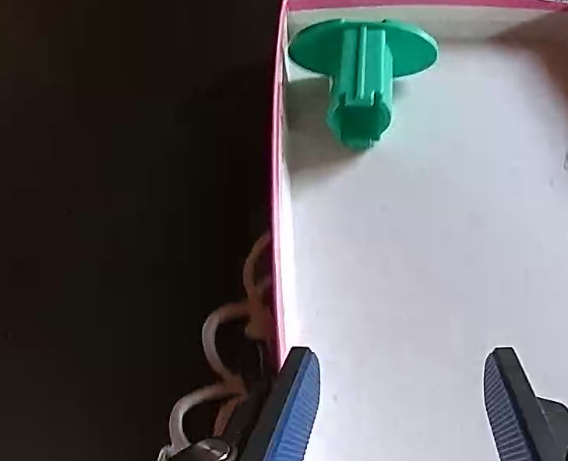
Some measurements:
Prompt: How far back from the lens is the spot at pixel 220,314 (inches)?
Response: It's roughly 7.2 inches from the lens.

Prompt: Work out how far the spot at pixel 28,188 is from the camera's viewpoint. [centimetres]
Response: Looks like 24.1 centimetres.

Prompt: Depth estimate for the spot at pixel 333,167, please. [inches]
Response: 8.5 inches.

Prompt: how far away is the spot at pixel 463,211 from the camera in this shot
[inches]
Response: 7.7 inches, roughly.

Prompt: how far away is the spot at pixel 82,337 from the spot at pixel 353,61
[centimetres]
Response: 16.9 centimetres or so.

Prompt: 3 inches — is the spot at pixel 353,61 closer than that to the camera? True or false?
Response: False

